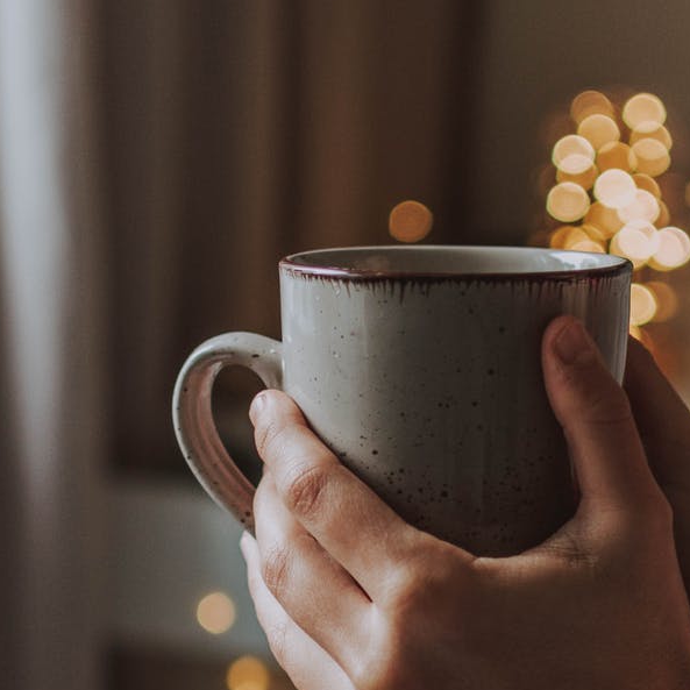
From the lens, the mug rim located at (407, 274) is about 18.8 inches away.
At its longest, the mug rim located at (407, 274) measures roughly 3.6 inches.
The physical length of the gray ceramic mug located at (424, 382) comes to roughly 4.5 inches.
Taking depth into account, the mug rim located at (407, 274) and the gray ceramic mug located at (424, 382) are 1.1 inches apart.
